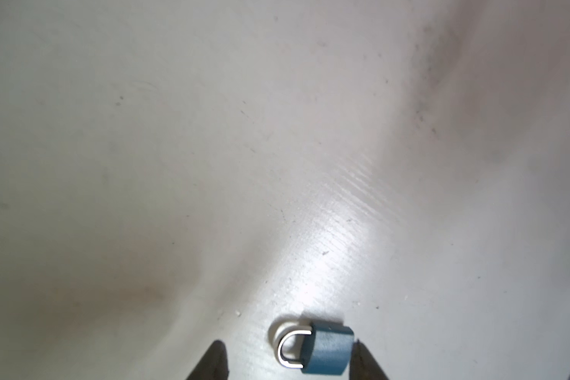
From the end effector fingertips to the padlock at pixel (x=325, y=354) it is 4.7 centimeters.
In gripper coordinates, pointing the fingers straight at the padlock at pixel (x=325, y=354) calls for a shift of 1.9 centimeters to the right and 3.4 centimeters down.
